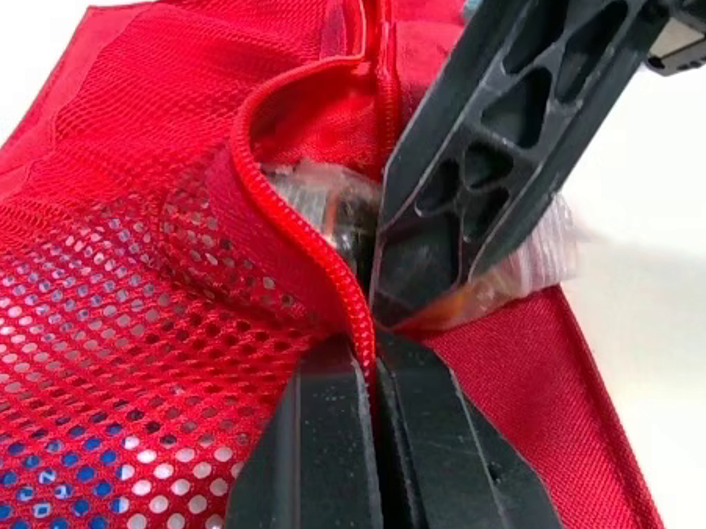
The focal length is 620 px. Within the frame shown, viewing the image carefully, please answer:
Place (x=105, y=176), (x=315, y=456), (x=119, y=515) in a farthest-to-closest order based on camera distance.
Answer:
1. (x=105, y=176)
2. (x=119, y=515)
3. (x=315, y=456)

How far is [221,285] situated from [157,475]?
0.040 meters

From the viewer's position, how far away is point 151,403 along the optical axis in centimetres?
10.7

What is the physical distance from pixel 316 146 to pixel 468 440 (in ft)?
0.318

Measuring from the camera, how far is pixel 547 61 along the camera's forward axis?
10.2 centimetres

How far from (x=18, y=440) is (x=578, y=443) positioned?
0.351 feet

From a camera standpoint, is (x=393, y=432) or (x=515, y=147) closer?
(x=393, y=432)

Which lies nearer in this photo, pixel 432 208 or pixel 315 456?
pixel 315 456

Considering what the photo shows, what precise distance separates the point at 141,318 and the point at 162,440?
0.111 feet

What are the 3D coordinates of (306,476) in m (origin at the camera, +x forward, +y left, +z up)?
(0.060, 0.005, -0.021)

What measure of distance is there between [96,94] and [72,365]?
121 mm

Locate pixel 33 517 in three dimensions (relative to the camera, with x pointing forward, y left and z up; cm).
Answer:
(9.1, 5.0, -4.0)

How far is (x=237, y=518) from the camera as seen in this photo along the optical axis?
0.191 feet

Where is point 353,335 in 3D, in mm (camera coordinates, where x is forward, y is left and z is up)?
(83, 0, -10)

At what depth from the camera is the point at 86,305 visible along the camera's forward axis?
130 mm

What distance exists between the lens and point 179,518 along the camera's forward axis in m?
0.087

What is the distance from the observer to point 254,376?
0.353 feet

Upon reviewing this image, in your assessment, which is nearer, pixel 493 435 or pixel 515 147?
pixel 493 435

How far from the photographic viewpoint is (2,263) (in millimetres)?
136

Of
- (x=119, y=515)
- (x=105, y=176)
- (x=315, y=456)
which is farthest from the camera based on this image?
(x=105, y=176)

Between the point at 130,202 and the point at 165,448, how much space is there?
7.4 cm

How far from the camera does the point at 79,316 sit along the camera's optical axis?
5.04 inches

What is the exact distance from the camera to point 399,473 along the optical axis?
0.206 feet
